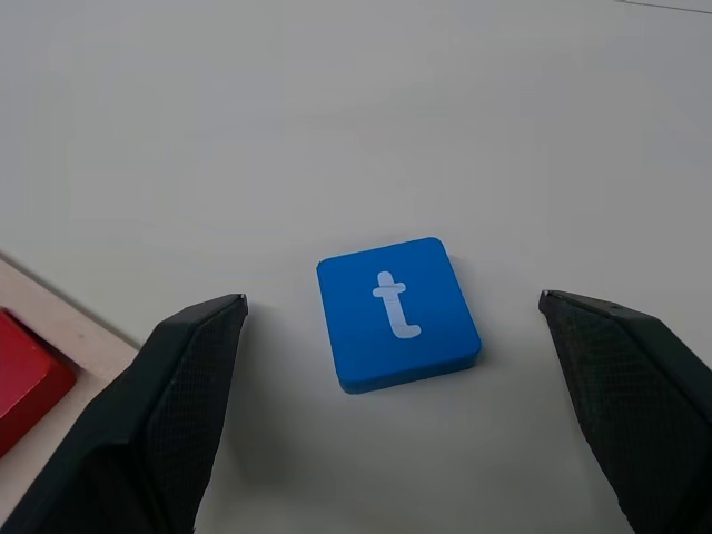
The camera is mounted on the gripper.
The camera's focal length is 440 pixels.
[request] Assess if the spot at pixel (456, 347) is at a larger distance from the camera than the spot at pixel (500, 288). Return a boolean.
[reply] False
[request] please estimate depth for the spot at pixel (640, 500)
In inches, please.
[reply] 2.7 inches.
[request] What depth does the camera see the spot at pixel (434, 427) at (inches)?
[reply] 4.0 inches.
[request] Estimate the distance that separates the spot at pixel (450, 413) and the spot at pixel (434, 427). In inches, please.
[reply] 0.2 inches.
[request] When you look at this photo, can you tell me which of the two, the spot at pixel (656, 394) or the spot at pixel (403, 492), is positioned farther away from the camera that took it?
[reply] The spot at pixel (403, 492).
[request] The spot at pixel (450, 413) is how far from the camera (inches)?
[reply] 4.0 inches.
